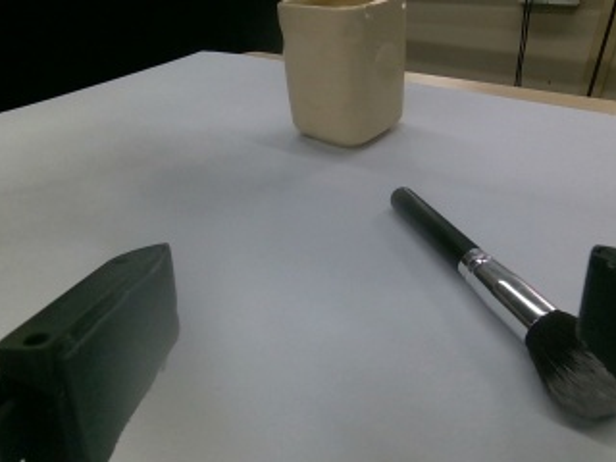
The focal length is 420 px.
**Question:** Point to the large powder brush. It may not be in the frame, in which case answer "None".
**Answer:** 497,289

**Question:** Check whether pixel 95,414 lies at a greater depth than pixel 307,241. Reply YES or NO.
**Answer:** NO

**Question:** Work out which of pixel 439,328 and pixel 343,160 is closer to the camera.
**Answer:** pixel 439,328

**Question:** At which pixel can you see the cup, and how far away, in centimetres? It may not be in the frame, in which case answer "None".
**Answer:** 345,66, 30.5 cm

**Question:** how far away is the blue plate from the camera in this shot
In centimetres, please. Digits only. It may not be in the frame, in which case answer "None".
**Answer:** None

